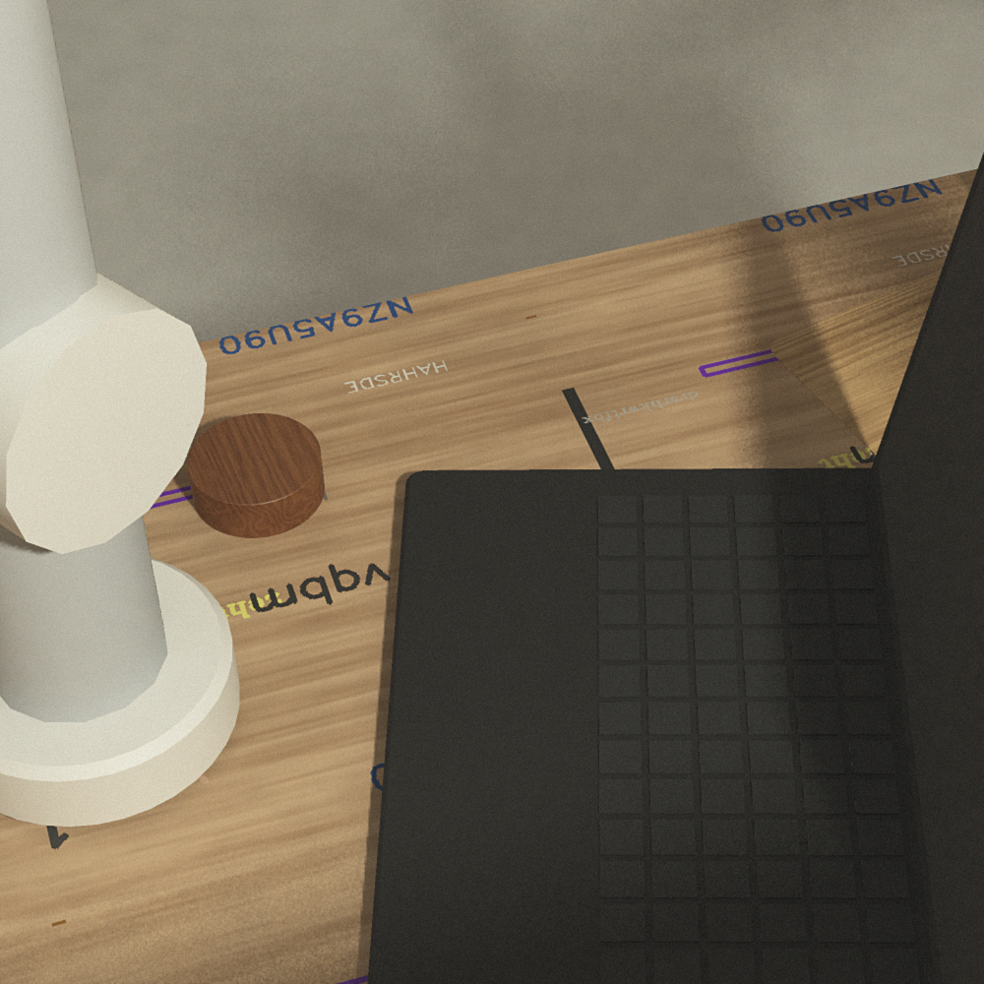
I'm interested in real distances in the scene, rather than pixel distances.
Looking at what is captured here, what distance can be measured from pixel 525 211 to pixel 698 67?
1.016 feet

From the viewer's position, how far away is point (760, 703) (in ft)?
3.06

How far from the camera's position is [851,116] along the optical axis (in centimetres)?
255.4

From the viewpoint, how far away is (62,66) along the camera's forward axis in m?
2.67

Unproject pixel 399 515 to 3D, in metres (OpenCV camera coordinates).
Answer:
(-0.040, 0.010, 1.032)

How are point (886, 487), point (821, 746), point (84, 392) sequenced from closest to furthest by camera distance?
1. point (84, 392)
2. point (821, 746)
3. point (886, 487)

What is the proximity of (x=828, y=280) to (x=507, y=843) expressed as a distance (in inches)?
14.43

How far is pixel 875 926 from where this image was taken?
85.7 cm

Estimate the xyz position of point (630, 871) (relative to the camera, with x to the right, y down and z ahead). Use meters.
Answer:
(0.050, 0.138, 0.878)

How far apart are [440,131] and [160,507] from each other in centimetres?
157.2

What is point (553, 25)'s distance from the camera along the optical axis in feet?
8.85

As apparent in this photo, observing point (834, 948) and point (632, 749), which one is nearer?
point (834, 948)

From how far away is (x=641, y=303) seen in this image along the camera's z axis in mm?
1126

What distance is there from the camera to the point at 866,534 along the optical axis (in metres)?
1.00

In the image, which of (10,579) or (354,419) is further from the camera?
(354,419)

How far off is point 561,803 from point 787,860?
0.284 feet

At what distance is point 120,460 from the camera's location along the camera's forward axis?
819mm
